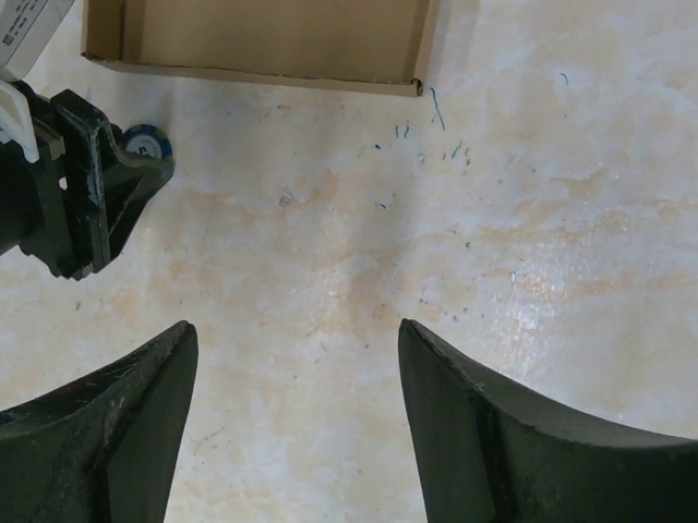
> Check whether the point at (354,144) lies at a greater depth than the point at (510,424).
yes
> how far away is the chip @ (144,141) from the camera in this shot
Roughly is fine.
29 cm
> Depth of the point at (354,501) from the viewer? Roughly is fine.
30 cm
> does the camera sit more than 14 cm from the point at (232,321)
yes
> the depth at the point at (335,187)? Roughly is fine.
28 cm
